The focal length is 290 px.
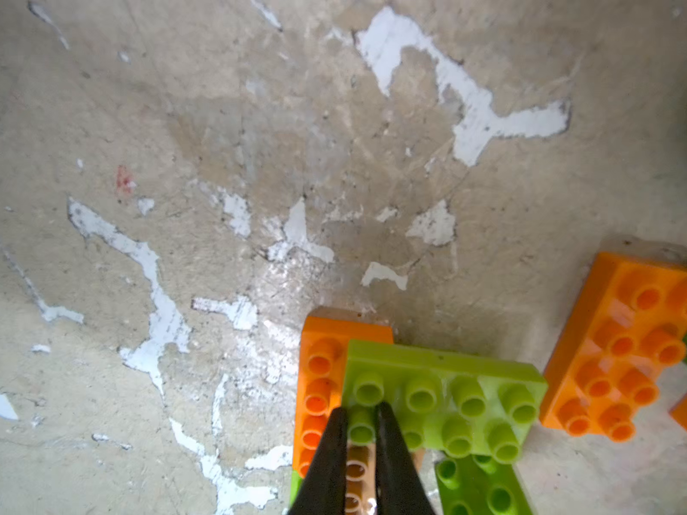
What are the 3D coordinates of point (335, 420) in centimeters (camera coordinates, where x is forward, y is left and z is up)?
(8.5, 0.2, -4.4)

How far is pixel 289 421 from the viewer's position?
12.5 cm

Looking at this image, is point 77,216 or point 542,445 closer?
point 77,216

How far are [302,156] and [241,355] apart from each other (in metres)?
0.074

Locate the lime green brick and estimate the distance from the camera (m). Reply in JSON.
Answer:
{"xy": [443, 401], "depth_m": 0.092}

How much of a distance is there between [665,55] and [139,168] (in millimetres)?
151

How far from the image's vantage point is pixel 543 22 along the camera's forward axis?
0.071 m

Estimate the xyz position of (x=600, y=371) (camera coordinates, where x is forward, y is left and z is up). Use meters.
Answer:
(0.094, -0.087, -0.036)

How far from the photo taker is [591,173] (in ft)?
0.272

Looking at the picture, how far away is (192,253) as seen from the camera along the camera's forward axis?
101mm

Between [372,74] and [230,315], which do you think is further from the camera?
[230,315]

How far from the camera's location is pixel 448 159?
8.5 centimetres

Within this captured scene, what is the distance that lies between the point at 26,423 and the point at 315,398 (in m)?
0.133

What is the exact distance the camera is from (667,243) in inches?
3.50

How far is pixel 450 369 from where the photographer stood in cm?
8.9

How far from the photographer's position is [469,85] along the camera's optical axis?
0.078 m

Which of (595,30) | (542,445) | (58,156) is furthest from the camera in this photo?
(542,445)

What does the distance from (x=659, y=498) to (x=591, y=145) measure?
0.164 m
